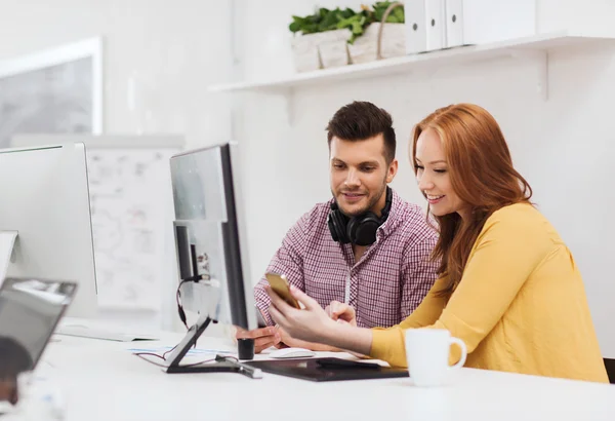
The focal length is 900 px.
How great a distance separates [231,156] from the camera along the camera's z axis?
1537mm

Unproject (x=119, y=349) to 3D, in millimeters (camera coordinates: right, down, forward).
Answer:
(-428, 316, 2053)

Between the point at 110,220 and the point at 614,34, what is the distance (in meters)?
2.14

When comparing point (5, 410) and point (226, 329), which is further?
point (226, 329)

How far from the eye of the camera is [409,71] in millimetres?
3316

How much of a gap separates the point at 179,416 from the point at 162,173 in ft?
8.37

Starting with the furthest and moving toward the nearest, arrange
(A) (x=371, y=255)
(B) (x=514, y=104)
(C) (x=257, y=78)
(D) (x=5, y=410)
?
(C) (x=257, y=78) > (B) (x=514, y=104) > (A) (x=371, y=255) > (D) (x=5, y=410)

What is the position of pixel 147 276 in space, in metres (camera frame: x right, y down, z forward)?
(-0.67, 0.28, 3.77)

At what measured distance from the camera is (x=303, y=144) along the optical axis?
3861 mm

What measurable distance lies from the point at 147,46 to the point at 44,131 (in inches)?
30.3

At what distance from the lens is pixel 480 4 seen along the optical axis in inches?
108

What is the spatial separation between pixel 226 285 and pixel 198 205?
7.5 inches

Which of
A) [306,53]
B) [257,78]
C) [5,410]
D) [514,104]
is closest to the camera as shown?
[5,410]

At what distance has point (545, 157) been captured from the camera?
9.39ft

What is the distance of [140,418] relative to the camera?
51.7 inches

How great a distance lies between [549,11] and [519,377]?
154cm

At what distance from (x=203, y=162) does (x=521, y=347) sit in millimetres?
753

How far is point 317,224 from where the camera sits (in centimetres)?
266

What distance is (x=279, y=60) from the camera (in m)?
4.05

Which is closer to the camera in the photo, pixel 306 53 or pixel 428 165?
pixel 428 165

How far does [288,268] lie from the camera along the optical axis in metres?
2.65

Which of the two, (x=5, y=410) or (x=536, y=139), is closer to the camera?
(x=5, y=410)

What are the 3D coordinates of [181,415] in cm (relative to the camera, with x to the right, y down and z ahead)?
(-18, 30, 133)
